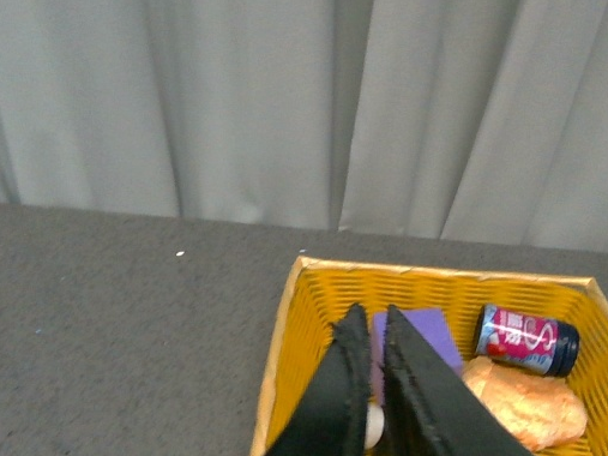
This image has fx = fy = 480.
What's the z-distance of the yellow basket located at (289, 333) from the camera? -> 39 cm.
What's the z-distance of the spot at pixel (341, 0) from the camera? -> 45 cm.
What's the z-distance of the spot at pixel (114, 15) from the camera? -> 46 cm.
